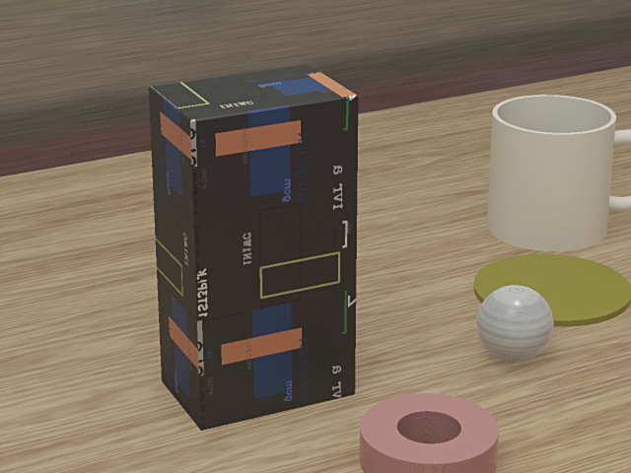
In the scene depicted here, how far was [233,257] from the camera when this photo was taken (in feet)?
2.56

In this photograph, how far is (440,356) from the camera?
2.913 feet

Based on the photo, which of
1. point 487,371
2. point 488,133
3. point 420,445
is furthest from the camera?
point 488,133

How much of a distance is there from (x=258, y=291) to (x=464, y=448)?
0.13 m

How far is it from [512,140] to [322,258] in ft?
0.81

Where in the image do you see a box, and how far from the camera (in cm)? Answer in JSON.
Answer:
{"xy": [255, 241], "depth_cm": 78.4}

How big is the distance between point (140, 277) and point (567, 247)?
0.909 feet

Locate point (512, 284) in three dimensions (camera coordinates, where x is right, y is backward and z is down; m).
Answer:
(0.121, -0.966, 0.029)

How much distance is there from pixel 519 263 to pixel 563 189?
57 millimetres

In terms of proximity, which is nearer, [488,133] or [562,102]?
[562,102]

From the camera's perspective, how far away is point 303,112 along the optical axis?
0.77 metres

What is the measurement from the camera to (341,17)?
131.9 centimetres

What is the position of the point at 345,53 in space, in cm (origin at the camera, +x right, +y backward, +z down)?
(2.6, -133.4, -15.6)

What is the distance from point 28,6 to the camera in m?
1.19

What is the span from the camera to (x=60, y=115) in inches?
48.40

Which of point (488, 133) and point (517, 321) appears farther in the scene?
point (488, 133)

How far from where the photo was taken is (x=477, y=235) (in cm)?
104.7

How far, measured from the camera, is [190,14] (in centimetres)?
125.2
